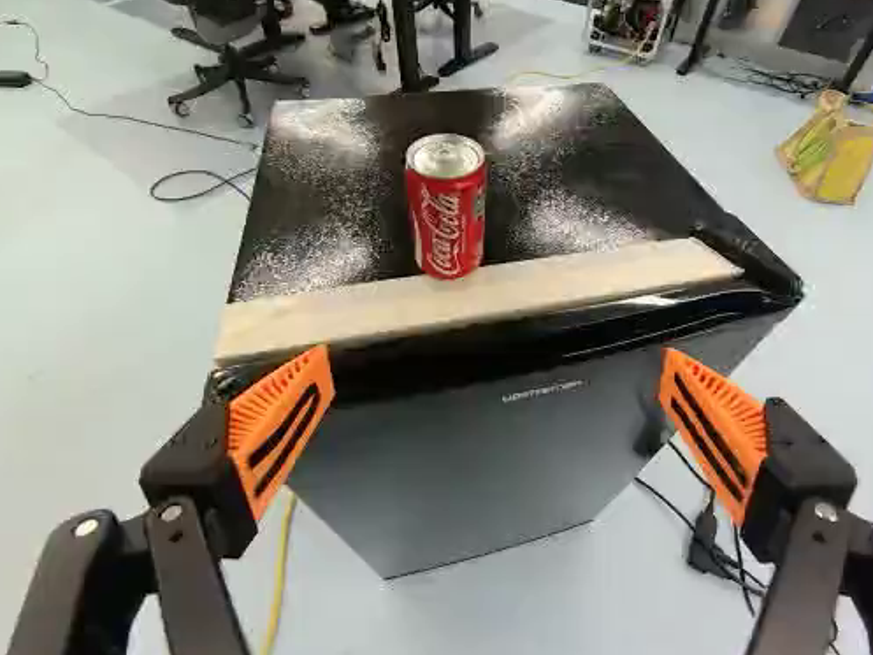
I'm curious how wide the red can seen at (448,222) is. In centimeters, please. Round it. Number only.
5
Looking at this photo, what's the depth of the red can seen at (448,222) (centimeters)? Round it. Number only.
30
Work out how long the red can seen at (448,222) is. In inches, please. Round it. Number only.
4
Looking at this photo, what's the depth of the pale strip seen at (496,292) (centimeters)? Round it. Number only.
34
